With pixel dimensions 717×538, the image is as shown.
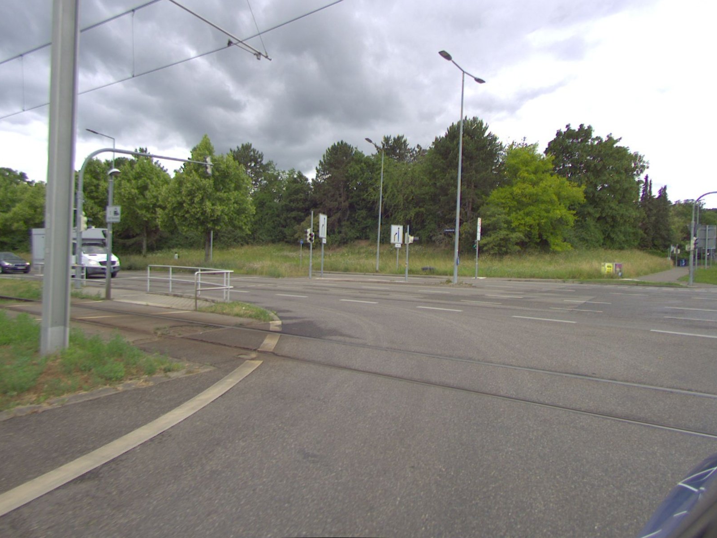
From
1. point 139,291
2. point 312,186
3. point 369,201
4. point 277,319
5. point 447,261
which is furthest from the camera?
point 312,186

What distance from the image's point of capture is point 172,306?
13.2 meters

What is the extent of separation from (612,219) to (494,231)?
63.0ft

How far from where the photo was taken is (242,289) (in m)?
20.6

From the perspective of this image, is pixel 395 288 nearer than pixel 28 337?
No

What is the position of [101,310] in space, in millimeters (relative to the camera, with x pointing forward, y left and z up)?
(12428, 7372, -1158)

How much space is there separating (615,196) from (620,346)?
56.2m

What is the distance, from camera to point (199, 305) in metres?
13.5

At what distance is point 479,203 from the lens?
4923 centimetres

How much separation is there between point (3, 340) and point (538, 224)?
151ft

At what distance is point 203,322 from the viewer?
1052cm

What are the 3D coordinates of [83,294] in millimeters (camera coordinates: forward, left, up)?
(16612, 10586, -935)

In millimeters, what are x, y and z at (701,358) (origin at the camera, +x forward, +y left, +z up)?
(7079, -5219, -1309)

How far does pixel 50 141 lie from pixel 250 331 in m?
4.83

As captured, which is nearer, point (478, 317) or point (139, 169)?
point (478, 317)

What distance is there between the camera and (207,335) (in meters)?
8.74

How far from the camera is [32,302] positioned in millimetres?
15168

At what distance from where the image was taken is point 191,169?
33.8 meters

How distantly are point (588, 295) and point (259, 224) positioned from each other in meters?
48.6

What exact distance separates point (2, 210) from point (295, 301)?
161ft

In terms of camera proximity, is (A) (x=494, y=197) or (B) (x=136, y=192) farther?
(A) (x=494, y=197)

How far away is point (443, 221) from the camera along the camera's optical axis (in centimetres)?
5550

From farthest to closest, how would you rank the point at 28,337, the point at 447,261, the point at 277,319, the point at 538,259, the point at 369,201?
1. the point at 369,201
2. the point at 447,261
3. the point at 538,259
4. the point at 277,319
5. the point at 28,337
